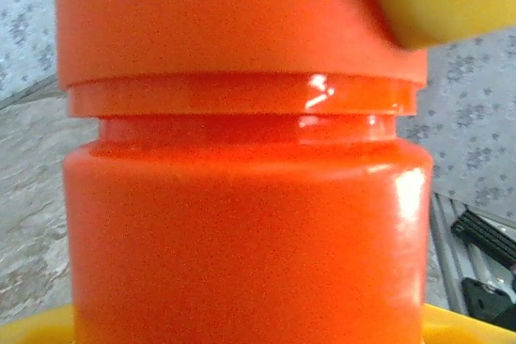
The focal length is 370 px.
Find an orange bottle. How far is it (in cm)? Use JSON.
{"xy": [246, 194], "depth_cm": 4.2}
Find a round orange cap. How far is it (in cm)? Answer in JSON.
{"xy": [148, 8], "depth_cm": 4.2}
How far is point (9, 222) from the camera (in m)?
0.41
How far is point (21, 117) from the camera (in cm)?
55.7
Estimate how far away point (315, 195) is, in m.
0.04
